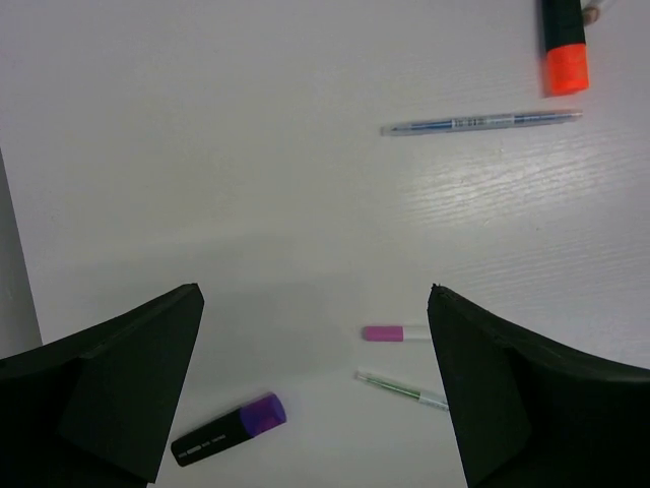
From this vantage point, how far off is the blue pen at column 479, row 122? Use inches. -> Around 12.4in
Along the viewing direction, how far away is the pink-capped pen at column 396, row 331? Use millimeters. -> Around 326mm
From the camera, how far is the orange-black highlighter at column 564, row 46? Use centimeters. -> Around 29.6cm
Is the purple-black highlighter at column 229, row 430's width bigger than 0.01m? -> Yep
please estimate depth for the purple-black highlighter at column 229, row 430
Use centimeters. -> Around 33.2cm
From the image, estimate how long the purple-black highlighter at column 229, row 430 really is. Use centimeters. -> Around 10.4cm
